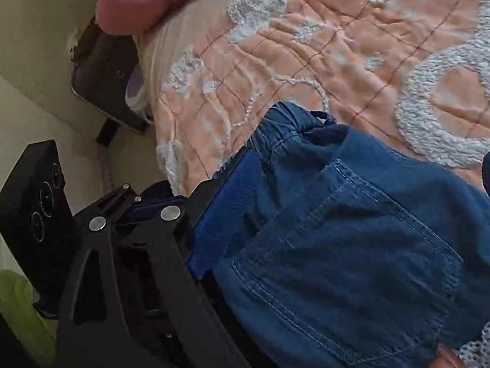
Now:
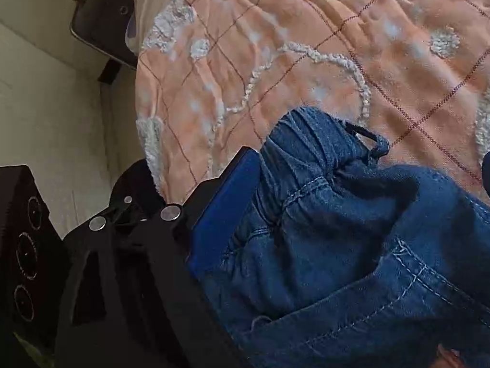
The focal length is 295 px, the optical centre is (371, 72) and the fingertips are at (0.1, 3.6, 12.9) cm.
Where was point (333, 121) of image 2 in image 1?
[303, 109]
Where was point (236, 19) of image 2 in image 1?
[236, 65]
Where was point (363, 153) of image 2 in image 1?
[320, 124]
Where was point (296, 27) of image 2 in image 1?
[278, 65]
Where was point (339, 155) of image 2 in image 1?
[305, 122]
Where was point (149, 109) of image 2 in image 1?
[169, 136]
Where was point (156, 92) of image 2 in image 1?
[174, 123]
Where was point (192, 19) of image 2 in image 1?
[200, 68]
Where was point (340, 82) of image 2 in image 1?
[310, 95]
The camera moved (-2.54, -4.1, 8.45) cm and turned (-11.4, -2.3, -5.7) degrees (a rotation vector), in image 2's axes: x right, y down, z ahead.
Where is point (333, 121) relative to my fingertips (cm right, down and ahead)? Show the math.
In image 1: (303, 109)
Lens distortion: small
Corrected for the turn = (303, 109) rotated by (11.4, 2.3, 5.7) degrees = (315, 44)
Shift in y = 44 - 121 = -77 px
Pixels from centre = 44 - 72 = -28 px
Depth = (focal length * move down - pixels from centre * move ahead) / shift = (295 * (-4.1) - (-28) * 8.45) / (-77) = (-1209.5 - (-236.6)) / (-77) = -972.9 / (-77) = 12.6 cm
Right of the camera = (x - centre x) * depth / focal length = (333 - 371) * 12.6 / 295 = -1.6 cm
Down from the camera = (y - centre y) * depth / focal length = (121 - 72) * 12.6 / 295 = 2.1 cm
From the fingertips = (right, down, depth) - fingertips = (-1.6, 2.1, 12.6) - (0.1, 3.6, 12.9) = (-1.7, -1.5, -0.3) cm
Between the fingers? maybe
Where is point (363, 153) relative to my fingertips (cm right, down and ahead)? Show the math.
In image 1: (320, 124)
Lens distortion: small
Corrected for the turn = (320, 124) rotated by (11.4, 2.3, 5.7) degrees = (331, 60)
Shift in y = 60 - 153 = -93 px
Pixels from centre = 60 - 72 = -12 px
Depth = (focal length * move down - pixels from centre * move ahead) / shift = (295 * (-4.1) - (-12) * 8.45) / (-93) = (-1209.5 - (-101.4)) / (-93) = -1108.1 / (-93) = 11.9 cm
Right of the camera = (x - centre x) * depth / focal length = (363 - 371) * 11.9 / 295 = -0.3 cm
Down from the camera = (y - centre y) * depth / focal length = (153 - 72) * 11.9 / 295 = 3.3 cm
From the fingertips = (right, down, depth) - fingertips = (-0.3, 3.3, 11.9) - (0.1, 3.6, 12.9) = (-0.4, -0.3, -1.0) cm
Between the fingers? yes
